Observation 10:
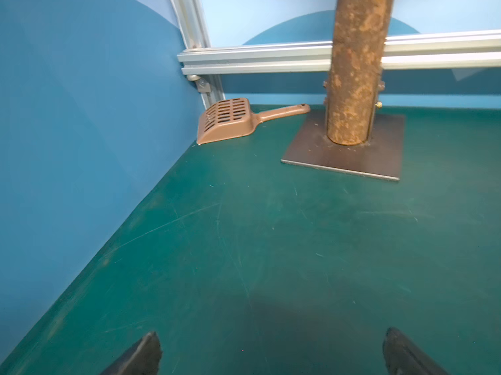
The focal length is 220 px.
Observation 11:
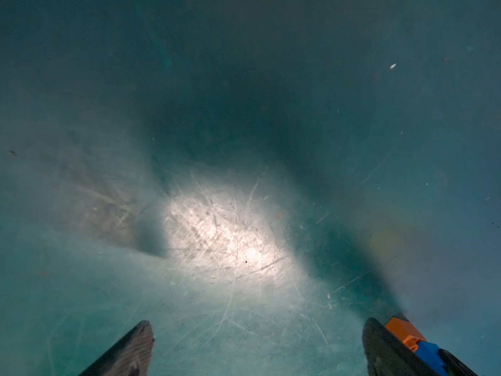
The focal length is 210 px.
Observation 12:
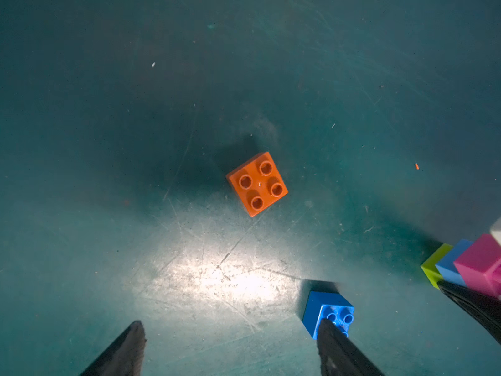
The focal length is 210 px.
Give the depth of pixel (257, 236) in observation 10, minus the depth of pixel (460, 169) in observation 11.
8.3cm.
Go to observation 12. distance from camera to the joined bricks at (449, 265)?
19.1cm.
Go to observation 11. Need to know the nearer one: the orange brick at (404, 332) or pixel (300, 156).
Pixel (300, 156).
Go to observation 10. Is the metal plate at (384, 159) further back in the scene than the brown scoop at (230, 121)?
No.
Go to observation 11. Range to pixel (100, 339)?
13.1cm.
